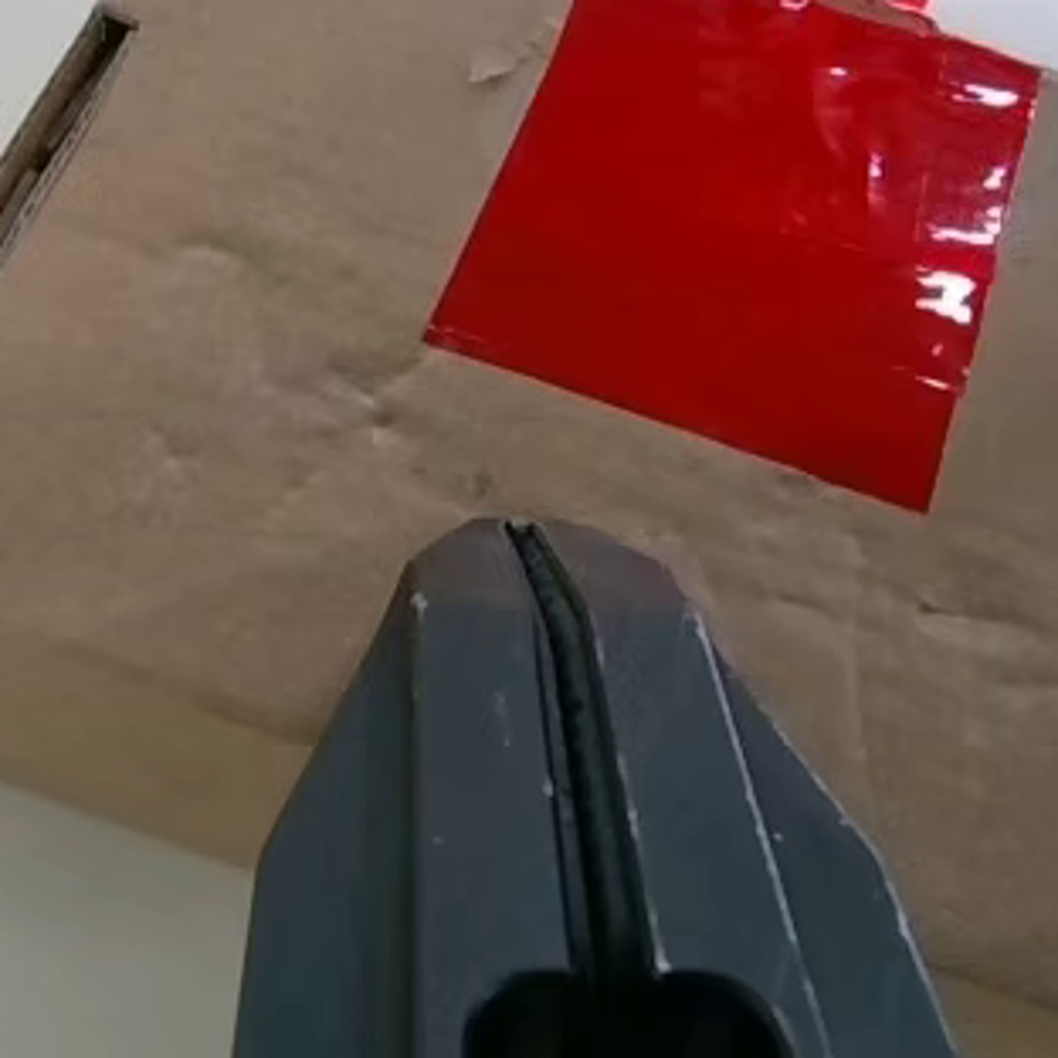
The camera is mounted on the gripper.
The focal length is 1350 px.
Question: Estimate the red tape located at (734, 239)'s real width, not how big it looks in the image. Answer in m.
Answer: 0.042 metres

